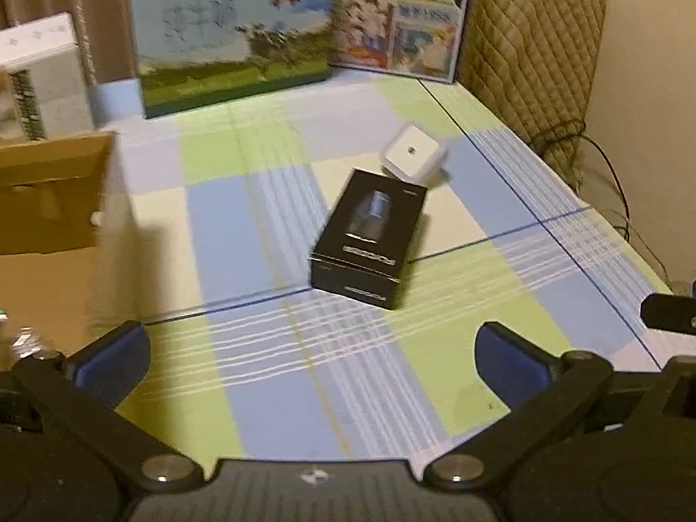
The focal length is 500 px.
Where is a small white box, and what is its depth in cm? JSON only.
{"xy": [14, 84], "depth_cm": 50.7}
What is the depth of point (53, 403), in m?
0.07
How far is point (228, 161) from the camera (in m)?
0.58
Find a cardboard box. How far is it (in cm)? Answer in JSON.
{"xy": [228, 18], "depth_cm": 59.6}
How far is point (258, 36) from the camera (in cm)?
63.1
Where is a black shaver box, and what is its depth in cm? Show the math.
Location: (365, 241)
Edges: (325, 224), (409, 249)
Size in the image = √((409 - 325)² + (249 - 224)²) = 88 px
Real size ≈ 7.6 cm
Distance from the camera = focal length × real size / size in the image = 500 × 7.6 / 88 = 43.2 cm
